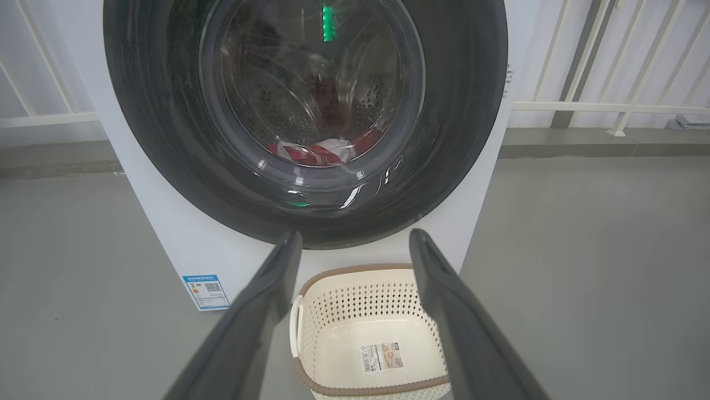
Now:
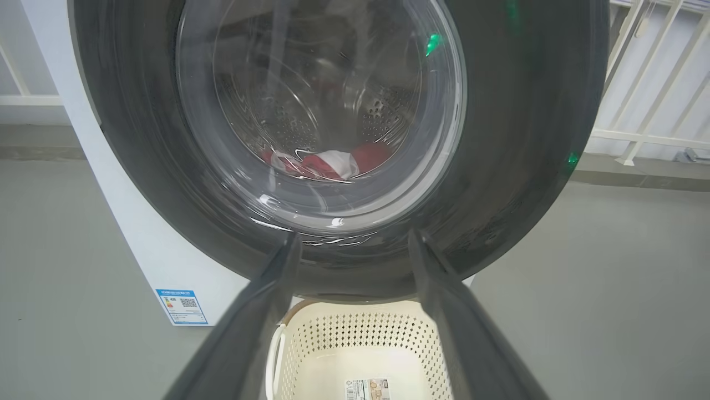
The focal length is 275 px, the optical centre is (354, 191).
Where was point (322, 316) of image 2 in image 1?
[334, 289]
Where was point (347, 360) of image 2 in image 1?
[360, 328]
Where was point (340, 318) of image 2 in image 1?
[350, 290]
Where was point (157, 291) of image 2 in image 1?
[184, 278]
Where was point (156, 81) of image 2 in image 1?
[176, 85]
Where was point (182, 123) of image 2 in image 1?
[200, 121]
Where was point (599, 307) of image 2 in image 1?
[593, 268]
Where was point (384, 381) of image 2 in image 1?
[395, 344]
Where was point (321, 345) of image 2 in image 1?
[336, 318]
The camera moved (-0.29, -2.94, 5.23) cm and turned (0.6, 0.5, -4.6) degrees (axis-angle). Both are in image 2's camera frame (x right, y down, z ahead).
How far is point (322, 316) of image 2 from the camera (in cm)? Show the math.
In image 1: (334, 289)
Lens distortion: small
Without the rotation = (334, 289) rotated by (-0.6, -0.5, 4.6) degrees = (324, 290)
Disparity in y = 290 − 316 = -26 px
Pixels from centre = 290 − 191 = 99 px
Depth = (focal length × move down − pixels from centre × move ahead) / disparity = (275 × (-2.94) − 99 × 5.23) / (-26) = (-808.5 − 517.77) / (-26) = -1326.27 / (-26) = 51.0 cm
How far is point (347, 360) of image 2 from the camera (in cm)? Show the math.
In image 1: (360, 328)
Lens distortion: small
Without the rotation = (360, 328) rotated by (-0.6, -0.5, 4.6) degrees = (346, 332)
Disparity in y = 332 − 360 = -28 px
Pixels from centre = 332 − 191 = 141 px
Depth = (focal length × move down − pixels from centre × move ahead) / disparity = (275 × (-2.94) − 141 × 5.23) / (-28) = (-808.5 − 737.43) / (-28) = -1545.93 / (-28) = 55.2 cm
